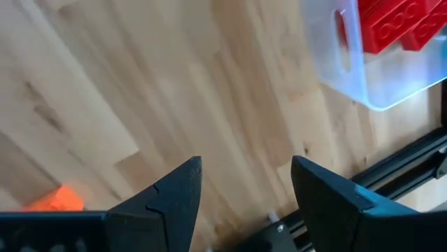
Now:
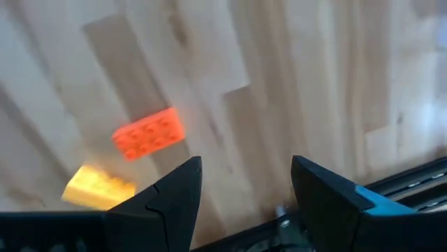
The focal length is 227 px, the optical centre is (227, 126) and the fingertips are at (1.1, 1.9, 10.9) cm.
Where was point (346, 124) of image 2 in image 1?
[253, 164]
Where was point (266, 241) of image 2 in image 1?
out of view
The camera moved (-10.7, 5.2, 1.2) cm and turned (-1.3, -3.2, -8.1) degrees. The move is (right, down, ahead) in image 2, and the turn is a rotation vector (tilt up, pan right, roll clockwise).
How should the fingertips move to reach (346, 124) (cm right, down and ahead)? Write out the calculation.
Same point in image 1: (253, 164)
Lens distortion: small
Corrected for the turn = (253, 164) rotated by (1.3, 3.2, 8.1) degrees = (260, 163)
Disparity in x = 260 - 346 = -86 px
Pixels from centre = 260 - 227 = 33 px
Depth = (focal length * move right - pixels from centre * move ahead) / disparity = (227 * (-10.7) - 33 * 1.2) / (-86) = (-2428.9 - 39.6) / (-86) = -2468.5 / (-86) = 28.7 cm
Right of the camera = (x - centre x) * depth / focal length = (346 - 227) * 28.7 / 227 = 15.0 cm
Down from the camera = (y - centre y) * depth / focal length = (124 - 126) * 28.7 / 227 = -0.3 cm
Offset = (right, down, depth) - fingertips = (15.0, -0.3, 28.7) - (1.1, 1.9, 10.9) = (13.9, -2.2, 17.8) cm
Is that point where the fingertips would close? no
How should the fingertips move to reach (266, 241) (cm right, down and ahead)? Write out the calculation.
Same point in image 1: out of view, so can't triangulate
Estimated depth ≈ 32.0 cm
Right of the camera ≈ 5.5 cm
Down from the camera ≈ 16.4 cm
Offset = (right, down, depth) - fingertips = (5.5, 16.4, 32.0) - (1.1, 1.9, 10.9) = (4.4, 14.5, 21.1) cm
Is that point where the fingertips would close? no
